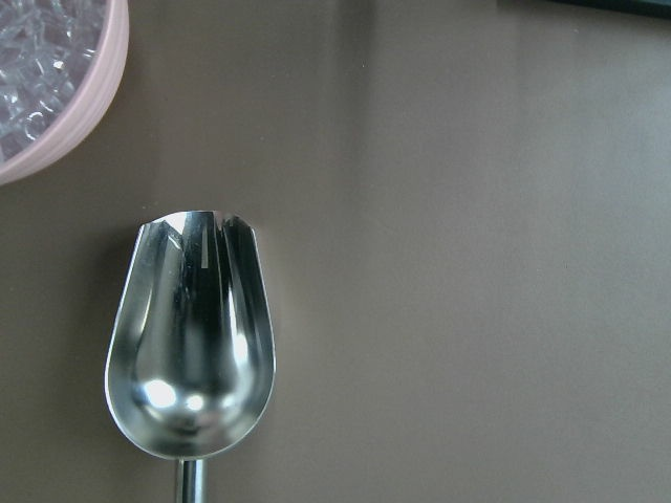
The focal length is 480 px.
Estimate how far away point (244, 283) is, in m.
0.297
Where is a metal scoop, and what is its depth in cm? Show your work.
Pixel: (190, 371)
Opposite edges: (170, 458), (223, 218)
Apparent size = sqrt((223 - 170)**2 + (458 - 218)**2) = 246 px
Real size ~ 14.3 cm
Distance = focal length * real size / apparent size = 480 * 14.3 / 246 = 27.9 cm
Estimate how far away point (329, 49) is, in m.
0.318
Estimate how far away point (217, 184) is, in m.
0.316
